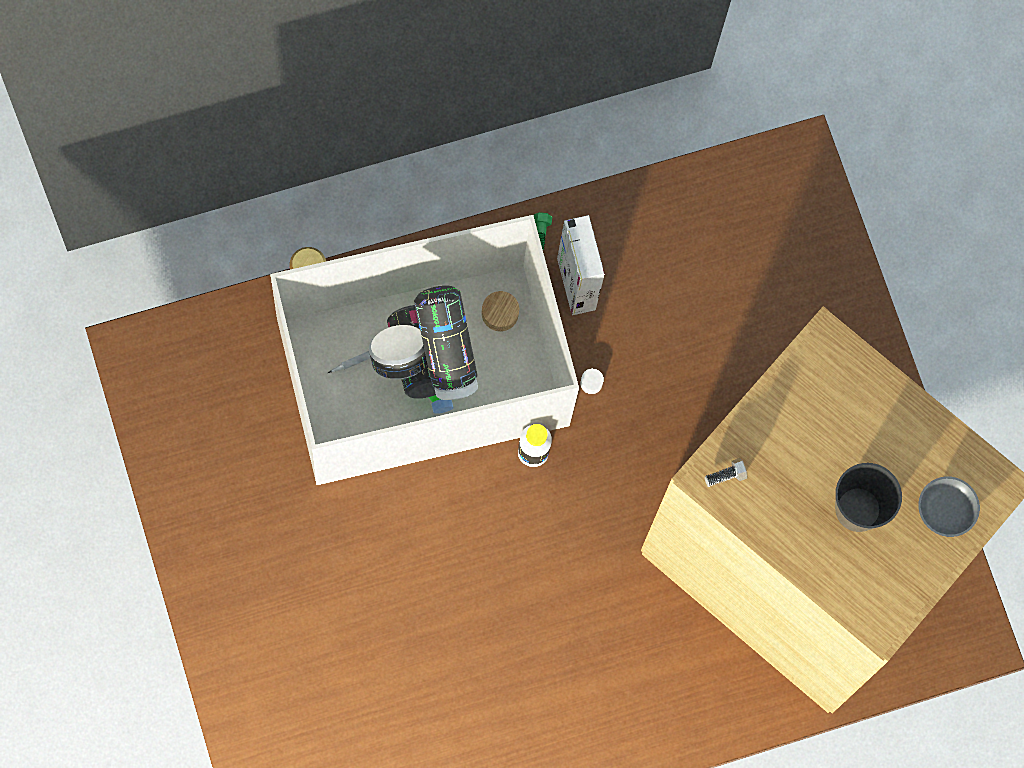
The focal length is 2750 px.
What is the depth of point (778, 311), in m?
4.102
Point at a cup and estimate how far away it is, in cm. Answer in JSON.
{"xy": [867, 497], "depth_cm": 355.3}
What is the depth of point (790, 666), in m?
3.888
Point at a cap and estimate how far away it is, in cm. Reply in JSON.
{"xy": [592, 381], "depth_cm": 403.9}
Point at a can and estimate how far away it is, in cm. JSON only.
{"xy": [398, 352], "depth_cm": 387.2}
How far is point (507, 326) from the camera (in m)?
4.055
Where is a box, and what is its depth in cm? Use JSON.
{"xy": [580, 265], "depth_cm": 391.8}
